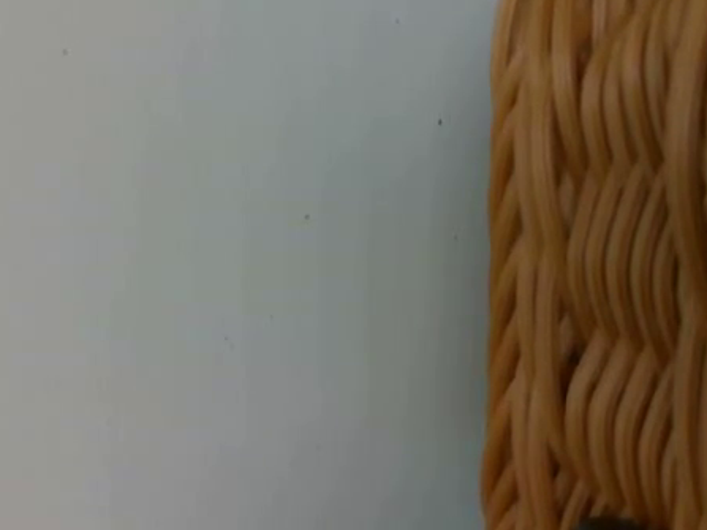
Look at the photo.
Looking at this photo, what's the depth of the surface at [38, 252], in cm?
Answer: 18.7 centimeters.
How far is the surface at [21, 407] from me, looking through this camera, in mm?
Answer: 189 millimeters.
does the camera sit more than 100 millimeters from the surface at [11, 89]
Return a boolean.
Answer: True
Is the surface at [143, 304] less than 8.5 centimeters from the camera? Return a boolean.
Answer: False
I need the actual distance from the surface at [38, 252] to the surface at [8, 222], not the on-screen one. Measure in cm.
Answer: 0.8 centimeters.
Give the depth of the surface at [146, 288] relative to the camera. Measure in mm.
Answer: 194 millimeters.
